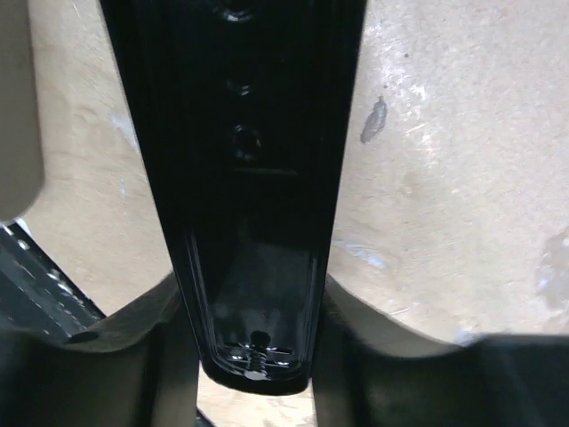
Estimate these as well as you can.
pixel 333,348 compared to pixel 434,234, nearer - Pixel 333,348
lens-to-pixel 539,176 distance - 0.13 metres
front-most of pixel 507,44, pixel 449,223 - Pixel 507,44
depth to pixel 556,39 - 0.11 metres
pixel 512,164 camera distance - 0.13 metres
